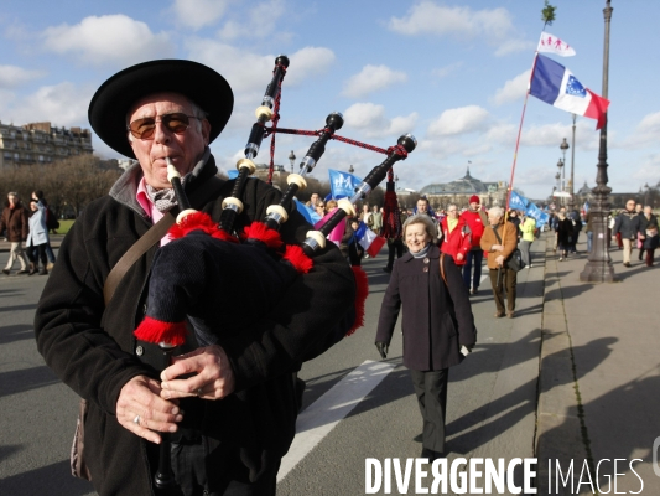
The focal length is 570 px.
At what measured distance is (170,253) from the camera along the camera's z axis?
1.36m

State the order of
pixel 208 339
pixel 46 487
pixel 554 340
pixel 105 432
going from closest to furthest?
pixel 208 339, pixel 105 432, pixel 46 487, pixel 554 340

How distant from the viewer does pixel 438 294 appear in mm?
4680

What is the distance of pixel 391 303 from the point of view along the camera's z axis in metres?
5.02

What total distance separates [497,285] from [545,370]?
348cm

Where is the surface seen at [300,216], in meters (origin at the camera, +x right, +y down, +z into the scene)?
(-0.10, -0.11, 1.91)

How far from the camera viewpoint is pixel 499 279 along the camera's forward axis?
978 cm

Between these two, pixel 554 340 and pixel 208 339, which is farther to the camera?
pixel 554 340

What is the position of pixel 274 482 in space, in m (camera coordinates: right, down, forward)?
(-0.19, 0.81, 1.96)

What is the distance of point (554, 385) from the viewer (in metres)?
5.81

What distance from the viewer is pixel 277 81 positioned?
218 cm

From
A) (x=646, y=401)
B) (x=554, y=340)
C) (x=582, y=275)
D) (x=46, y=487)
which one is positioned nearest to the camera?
(x=46, y=487)

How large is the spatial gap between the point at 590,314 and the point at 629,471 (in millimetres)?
6230

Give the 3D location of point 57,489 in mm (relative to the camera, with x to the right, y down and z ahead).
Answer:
(-1741, 1539, 3586)

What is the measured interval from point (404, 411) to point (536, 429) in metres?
1.14

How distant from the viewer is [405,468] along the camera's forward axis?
13.6 feet

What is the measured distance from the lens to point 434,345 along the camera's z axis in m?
4.55

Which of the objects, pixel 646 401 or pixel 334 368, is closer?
pixel 646 401

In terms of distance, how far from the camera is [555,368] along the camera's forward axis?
6.38 metres

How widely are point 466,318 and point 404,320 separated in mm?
502

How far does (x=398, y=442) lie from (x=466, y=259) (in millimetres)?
7262

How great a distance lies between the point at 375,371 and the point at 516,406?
62.9 inches

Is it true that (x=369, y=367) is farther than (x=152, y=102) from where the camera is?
Yes
